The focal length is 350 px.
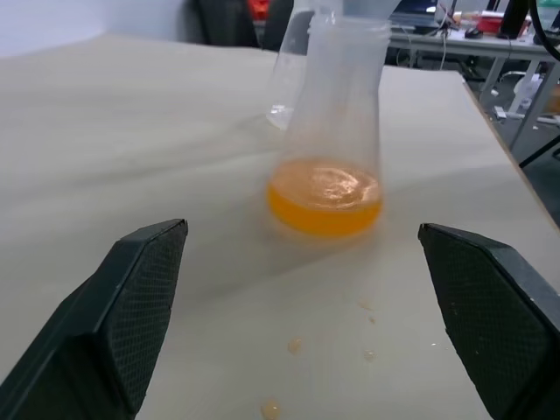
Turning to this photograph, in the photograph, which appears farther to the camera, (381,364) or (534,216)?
(534,216)

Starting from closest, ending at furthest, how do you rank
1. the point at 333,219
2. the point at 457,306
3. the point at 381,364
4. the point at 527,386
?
the point at 527,386, the point at 457,306, the point at 381,364, the point at 333,219

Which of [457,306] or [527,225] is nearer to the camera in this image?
[457,306]

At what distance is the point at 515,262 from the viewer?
0.07m

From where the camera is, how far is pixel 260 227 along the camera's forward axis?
0.783 feet

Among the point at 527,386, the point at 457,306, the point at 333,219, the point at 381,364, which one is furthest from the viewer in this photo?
the point at 333,219

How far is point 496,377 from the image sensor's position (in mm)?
68

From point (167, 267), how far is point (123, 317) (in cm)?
2.4

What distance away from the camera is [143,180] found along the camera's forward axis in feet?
0.94

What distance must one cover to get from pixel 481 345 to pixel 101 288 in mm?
77

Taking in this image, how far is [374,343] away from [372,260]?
62mm

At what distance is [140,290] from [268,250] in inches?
5.96

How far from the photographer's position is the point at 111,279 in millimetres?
65

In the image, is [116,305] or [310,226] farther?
[310,226]

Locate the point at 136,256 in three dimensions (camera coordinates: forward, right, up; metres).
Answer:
(0.071, -0.030, -0.009)

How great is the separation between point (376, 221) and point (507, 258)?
18.4 cm

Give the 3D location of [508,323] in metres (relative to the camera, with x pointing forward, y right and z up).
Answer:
(0.065, 0.043, -0.021)

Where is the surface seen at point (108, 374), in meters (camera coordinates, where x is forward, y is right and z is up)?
(0.060, -0.030, -0.029)

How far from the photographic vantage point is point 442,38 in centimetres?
115.3

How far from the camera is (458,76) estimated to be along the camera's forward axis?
2.111 feet

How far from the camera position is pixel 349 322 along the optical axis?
17.7 centimetres

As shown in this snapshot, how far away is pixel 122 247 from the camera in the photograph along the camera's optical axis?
7.4cm

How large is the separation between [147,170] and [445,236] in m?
0.27
